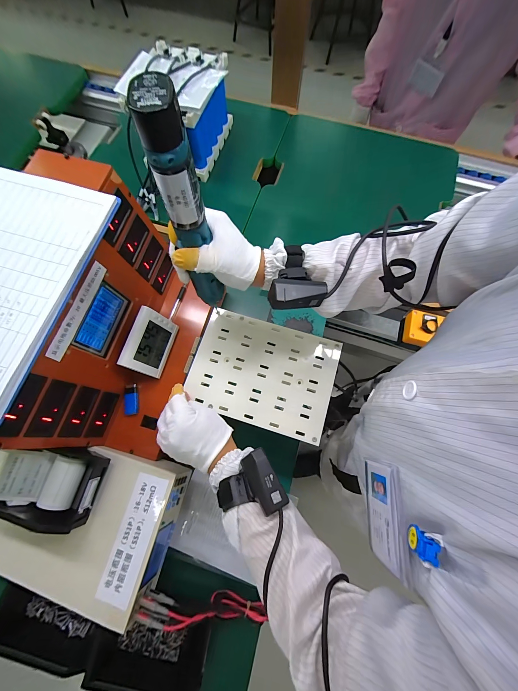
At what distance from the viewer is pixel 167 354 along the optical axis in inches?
20.80

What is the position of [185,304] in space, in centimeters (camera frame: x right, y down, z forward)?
(-15.8, -8.8, 57.7)

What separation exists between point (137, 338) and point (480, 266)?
48.1 cm

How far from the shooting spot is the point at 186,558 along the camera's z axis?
1.686 ft

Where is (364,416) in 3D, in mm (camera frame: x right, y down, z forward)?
(148, 99, 374)

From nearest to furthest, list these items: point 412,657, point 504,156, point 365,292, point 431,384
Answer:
1. point 412,657
2. point 431,384
3. point 365,292
4. point 504,156

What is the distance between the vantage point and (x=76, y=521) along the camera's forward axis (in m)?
0.396

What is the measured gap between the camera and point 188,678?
0.436m

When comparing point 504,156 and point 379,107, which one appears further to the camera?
point 379,107

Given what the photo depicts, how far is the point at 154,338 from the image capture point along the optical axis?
497mm

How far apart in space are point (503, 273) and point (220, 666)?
732 mm

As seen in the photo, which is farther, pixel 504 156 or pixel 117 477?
pixel 504 156

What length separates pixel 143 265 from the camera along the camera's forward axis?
495 millimetres

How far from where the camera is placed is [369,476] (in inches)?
12.08

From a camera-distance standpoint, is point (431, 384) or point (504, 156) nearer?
point (431, 384)

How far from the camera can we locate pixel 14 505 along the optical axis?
0.406 metres

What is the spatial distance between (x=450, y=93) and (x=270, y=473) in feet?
3.826

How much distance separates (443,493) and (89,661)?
62.7 cm

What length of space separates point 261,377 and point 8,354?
32.3 centimetres

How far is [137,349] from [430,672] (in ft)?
1.585

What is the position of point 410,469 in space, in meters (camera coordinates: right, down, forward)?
(0.137, 0.113, 0.242)

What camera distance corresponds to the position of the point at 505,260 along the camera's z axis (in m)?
0.238

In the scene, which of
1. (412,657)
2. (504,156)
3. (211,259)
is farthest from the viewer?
(504,156)
